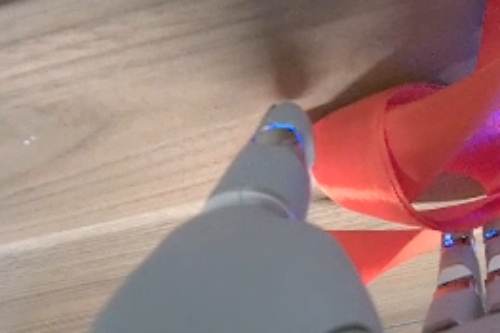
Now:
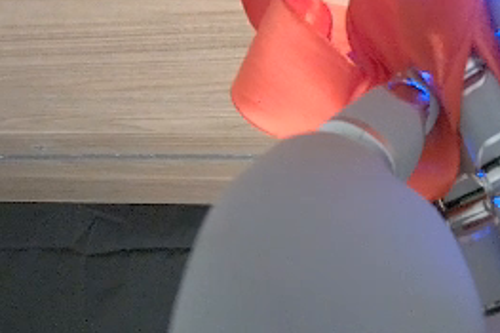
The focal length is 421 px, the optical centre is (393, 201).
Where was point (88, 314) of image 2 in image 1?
out of view
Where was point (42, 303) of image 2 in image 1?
out of view
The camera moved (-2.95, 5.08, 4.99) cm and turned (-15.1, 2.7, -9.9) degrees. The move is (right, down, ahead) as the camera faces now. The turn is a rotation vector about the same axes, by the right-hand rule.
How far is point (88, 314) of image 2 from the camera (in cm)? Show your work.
Same point in image 1: out of view, so can't triangulate
Depth ≈ 86.8 cm
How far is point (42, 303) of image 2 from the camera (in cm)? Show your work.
Same point in image 1: out of view, so can't triangulate
Depth ≈ 88.0 cm
